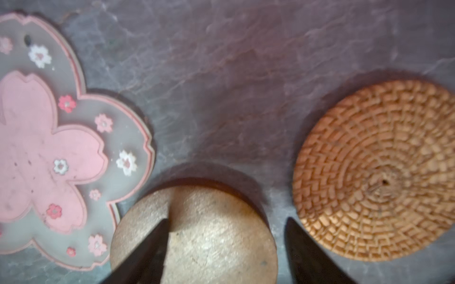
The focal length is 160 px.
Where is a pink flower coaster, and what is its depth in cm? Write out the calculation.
Location: (78, 153)
Edge pixels: (77, 61), (77, 269)
Size in the image = 269 - 61 = 208 px
Real size ≈ 13.7 cm
Distance from the camera = focal length * real size / size in the image = 160 * 13.7 / 208 = 10.5 cm
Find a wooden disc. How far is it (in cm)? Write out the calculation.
Location: (221, 249)
Edge pixels: (114, 234), (271, 234)
Size in the image = 271 - 114 = 157 px
Real size ≈ 9.8 cm
Distance from the camera = focal length * real size / size in the image = 160 * 9.8 / 157 = 10.0 cm
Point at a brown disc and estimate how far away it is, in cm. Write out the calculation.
Location: (373, 185)
Edge pixels: (373, 85), (373, 260)
Size in the image = 260 - 85 = 175 px
Real size ≈ 10.5 cm
Distance from the camera = focal length * real size / size in the image = 160 * 10.5 / 175 = 9.6 cm
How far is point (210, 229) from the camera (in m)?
0.096
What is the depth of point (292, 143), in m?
0.099
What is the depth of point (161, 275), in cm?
8.5
